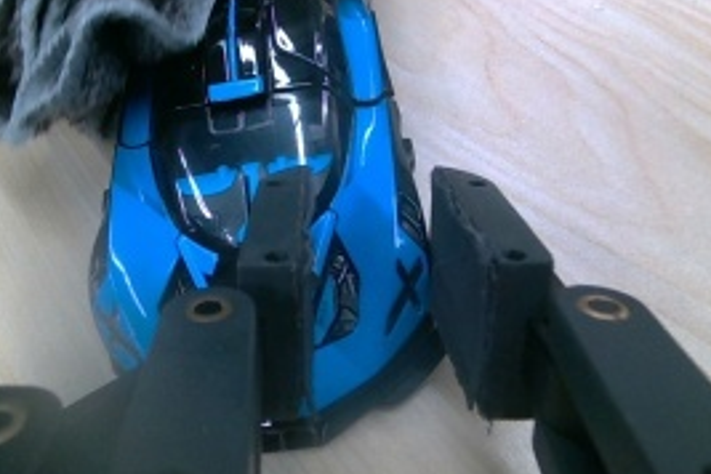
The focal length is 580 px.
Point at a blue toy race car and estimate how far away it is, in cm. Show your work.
Position in the image: (270, 105)
Edge pixels: (114, 174), (402, 139)
Size in the image = sqrt((402 - 114)^2 + (174 - 139)^2) = 290 px
Physical size: about 5.3 cm
Distance = focal length * physical size / size in the image = 580 * 5.3 / 290 = 10.6 cm
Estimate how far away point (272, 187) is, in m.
0.089
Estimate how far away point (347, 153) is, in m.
0.099
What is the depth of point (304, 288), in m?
0.073
